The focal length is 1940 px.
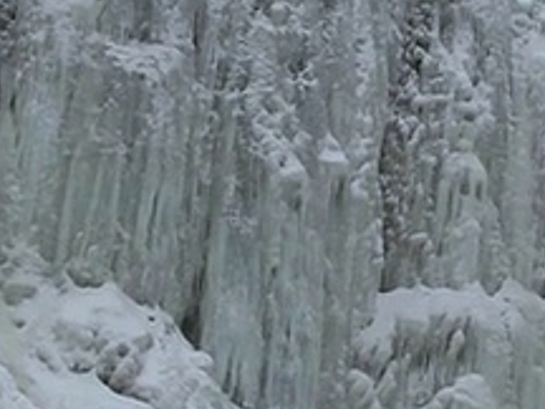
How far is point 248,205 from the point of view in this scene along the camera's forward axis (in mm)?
11324

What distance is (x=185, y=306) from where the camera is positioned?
11.1m

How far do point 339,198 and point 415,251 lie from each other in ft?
2.55

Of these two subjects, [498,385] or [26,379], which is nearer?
[26,379]

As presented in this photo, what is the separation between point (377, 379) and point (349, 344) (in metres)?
0.29

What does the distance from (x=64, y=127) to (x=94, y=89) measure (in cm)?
28

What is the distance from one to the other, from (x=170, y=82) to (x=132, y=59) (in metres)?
0.26

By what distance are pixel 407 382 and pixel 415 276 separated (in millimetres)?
712

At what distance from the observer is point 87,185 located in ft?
35.8

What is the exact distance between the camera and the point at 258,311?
441 inches

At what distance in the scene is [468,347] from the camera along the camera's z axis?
1209 centimetres

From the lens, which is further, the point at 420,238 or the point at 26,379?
the point at 420,238

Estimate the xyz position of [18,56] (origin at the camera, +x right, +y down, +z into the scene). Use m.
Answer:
(-1.41, -0.83, 10.95)

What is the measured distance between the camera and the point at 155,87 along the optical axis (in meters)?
11.1

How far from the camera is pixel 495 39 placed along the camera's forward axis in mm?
12847

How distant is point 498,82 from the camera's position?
41.9 feet

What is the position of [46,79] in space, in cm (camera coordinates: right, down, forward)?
(-125, -70, 1093)

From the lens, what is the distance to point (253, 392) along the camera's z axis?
1104 centimetres

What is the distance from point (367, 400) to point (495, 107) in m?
2.28

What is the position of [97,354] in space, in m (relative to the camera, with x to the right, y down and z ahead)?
(-0.93, 0.80, 10.47)
